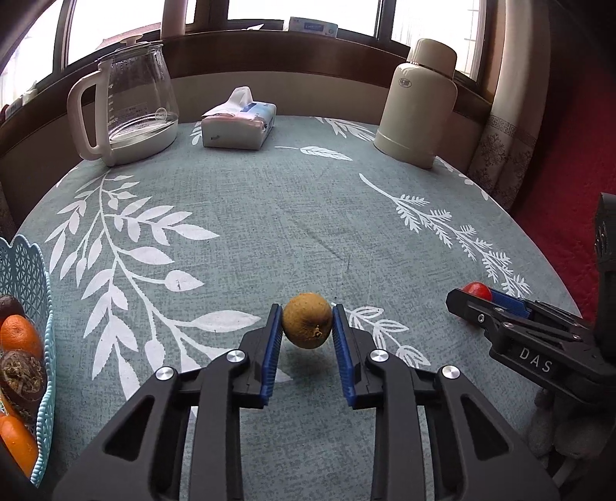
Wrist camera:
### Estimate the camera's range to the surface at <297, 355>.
12.6 cm

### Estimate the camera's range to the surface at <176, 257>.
15.9 cm

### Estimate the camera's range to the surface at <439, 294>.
17.1 cm

